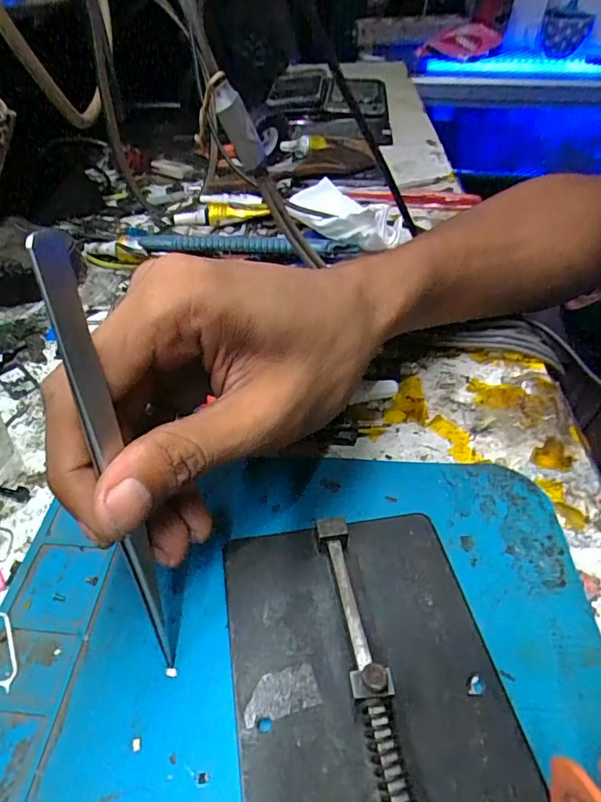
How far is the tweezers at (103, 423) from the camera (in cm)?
13.3
